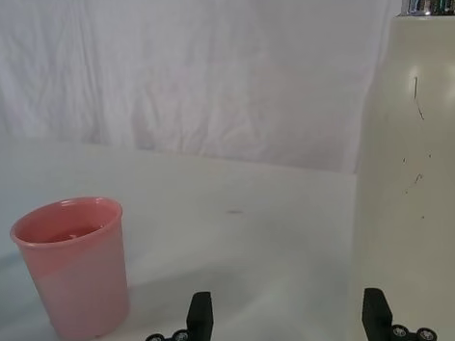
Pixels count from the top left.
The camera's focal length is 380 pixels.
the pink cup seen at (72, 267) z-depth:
23.3 cm
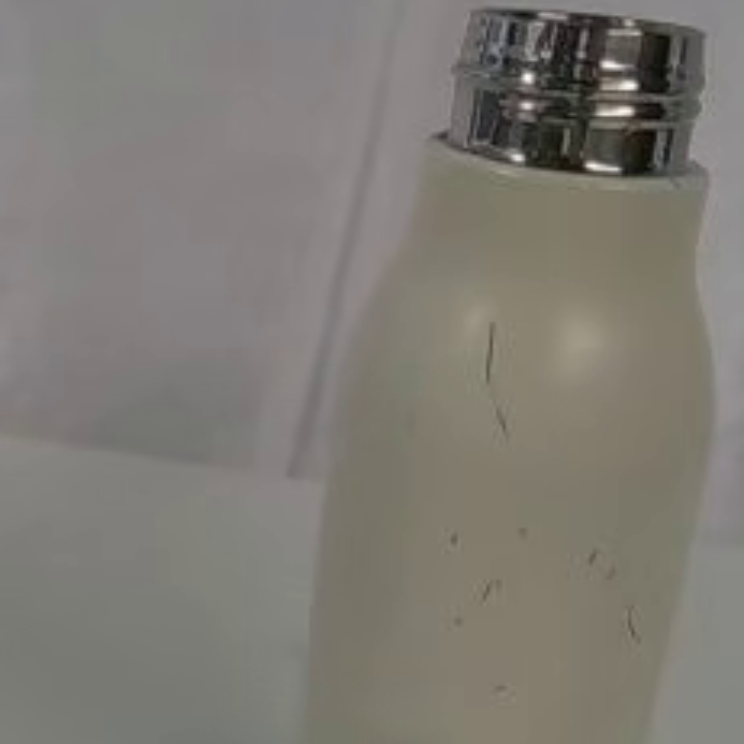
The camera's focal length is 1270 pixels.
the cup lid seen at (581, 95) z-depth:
19.5 cm
